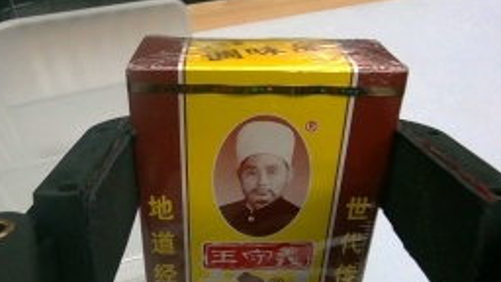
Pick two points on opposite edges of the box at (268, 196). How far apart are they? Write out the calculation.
True span ≈ 5.1 cm
Edges: (141, 196), (376, 196)
Apparent span = 376 - 141 = 235 px
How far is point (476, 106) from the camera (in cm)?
32.8
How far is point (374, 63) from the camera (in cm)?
8.5
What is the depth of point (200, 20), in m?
0.459
